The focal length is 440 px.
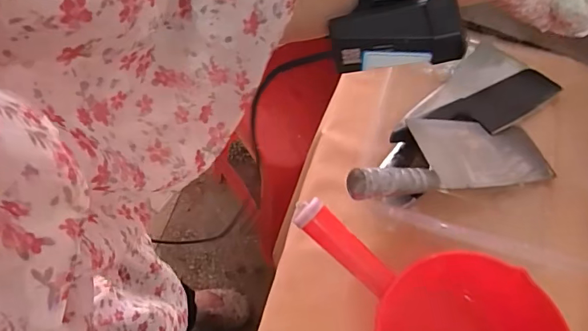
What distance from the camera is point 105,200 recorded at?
0.792 feet

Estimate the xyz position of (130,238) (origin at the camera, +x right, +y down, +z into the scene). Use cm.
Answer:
(-8.9, 4.0, 23.7)

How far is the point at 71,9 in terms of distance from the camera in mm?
169

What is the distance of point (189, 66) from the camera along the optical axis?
0.249 meters

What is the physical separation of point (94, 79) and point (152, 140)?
0.048m

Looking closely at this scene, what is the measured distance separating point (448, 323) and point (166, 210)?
3.100ft

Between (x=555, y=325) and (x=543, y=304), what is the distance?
2.0cm

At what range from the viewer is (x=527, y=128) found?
1.991 feet

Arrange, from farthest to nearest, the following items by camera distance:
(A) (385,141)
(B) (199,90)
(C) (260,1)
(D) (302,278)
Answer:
(A) (385,141) → (D) (302,278) → (B) (199,90) → (C) (260,1)

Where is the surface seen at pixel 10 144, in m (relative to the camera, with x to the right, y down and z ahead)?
(-0.083, -0.006, 0.127)

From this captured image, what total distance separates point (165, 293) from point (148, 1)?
0.951 ft

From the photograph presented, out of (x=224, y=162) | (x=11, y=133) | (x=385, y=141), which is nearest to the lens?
(x=11, y=133)

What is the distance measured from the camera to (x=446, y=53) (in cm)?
25.1

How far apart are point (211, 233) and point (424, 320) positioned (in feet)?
2.891

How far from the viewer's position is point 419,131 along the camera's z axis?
0.512 meters

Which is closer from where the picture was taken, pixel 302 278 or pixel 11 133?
pixel 11 133

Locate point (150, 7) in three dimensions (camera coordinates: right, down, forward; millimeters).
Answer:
(-68, -76, 209)

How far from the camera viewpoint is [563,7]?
0.279 metres

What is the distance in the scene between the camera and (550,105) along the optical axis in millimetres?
616

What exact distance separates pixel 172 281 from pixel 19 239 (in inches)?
11.11

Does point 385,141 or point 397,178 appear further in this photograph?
point 385,141

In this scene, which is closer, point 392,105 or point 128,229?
point 128,229

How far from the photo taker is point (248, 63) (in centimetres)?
25.1
